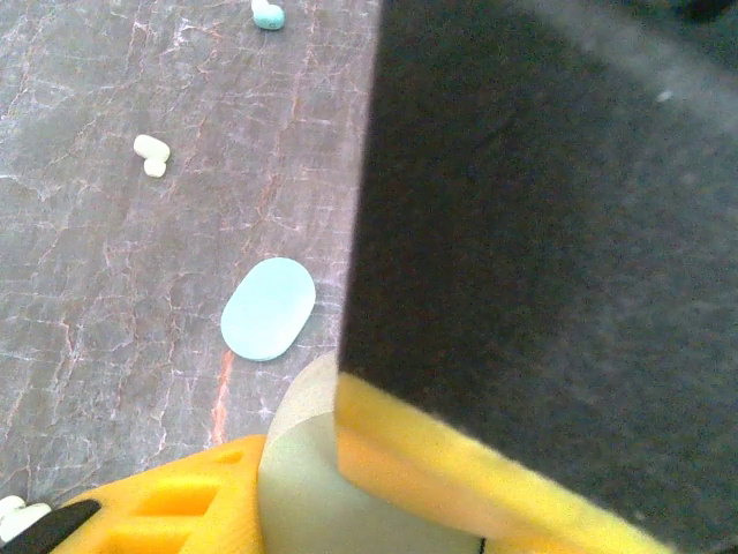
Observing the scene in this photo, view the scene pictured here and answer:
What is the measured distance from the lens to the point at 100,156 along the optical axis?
0.940ft

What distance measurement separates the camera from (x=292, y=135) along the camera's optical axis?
0.301m

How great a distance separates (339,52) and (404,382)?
13.05 inches

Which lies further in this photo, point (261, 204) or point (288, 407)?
point (261, 204)

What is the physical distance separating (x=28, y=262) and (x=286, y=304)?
0.159m

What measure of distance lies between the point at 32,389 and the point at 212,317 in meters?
0.103

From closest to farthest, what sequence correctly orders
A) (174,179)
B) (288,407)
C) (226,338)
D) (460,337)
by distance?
(460,337)
(288,407)
(226,338)
(174,179)

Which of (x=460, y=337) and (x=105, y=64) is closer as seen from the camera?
(x=460, y=337)

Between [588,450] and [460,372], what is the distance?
0.040ft

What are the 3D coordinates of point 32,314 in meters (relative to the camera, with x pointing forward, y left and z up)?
(0.258, 0.189, -0.021)

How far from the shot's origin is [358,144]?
0.994ft

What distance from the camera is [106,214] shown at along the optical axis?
0.908ft

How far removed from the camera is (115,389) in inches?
9.86

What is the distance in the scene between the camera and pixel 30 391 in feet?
0.809

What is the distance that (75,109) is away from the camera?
0.294m

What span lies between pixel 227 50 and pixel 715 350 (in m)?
0.348

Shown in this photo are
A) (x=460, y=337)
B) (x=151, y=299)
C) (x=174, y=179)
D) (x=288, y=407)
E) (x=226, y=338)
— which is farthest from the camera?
(x=174, y=179)

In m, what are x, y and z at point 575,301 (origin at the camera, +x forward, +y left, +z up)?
(0.034, -0.016, -0.002)

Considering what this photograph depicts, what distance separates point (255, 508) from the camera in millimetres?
72

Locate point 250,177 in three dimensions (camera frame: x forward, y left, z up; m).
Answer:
(0.291, 0.072, 0.065)

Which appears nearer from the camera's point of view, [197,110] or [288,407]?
[288,407]

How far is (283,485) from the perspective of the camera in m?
0.073

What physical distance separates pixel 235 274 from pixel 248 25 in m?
0.185
